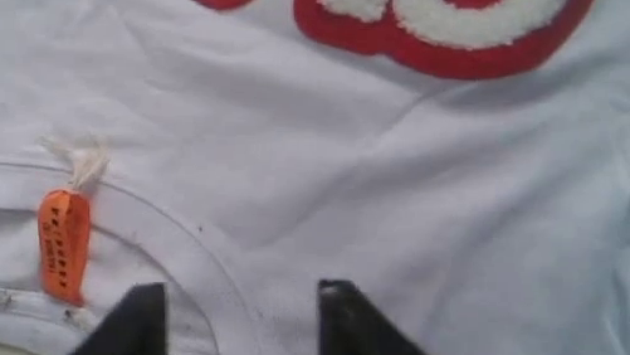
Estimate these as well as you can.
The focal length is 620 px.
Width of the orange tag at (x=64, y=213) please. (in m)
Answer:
0.018
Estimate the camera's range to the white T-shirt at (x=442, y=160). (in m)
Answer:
0.232
